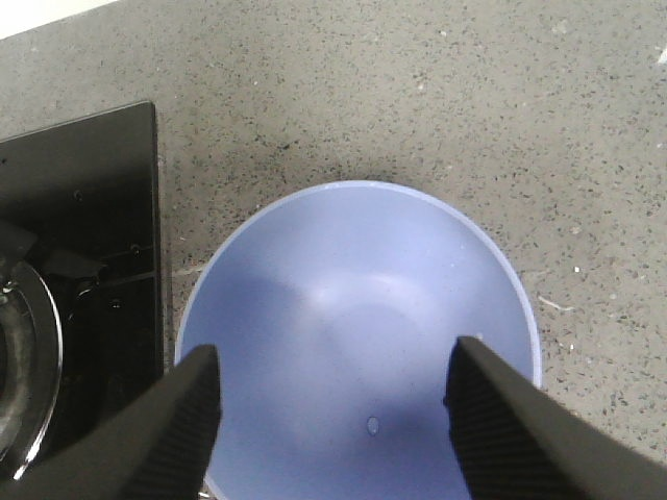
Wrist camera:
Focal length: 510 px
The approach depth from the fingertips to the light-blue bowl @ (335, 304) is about 15.3 centimetres.
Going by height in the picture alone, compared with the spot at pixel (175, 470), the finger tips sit higher.
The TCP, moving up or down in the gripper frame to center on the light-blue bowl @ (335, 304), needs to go 6.2 centimetres down.
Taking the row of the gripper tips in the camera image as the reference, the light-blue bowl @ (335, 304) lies above it.
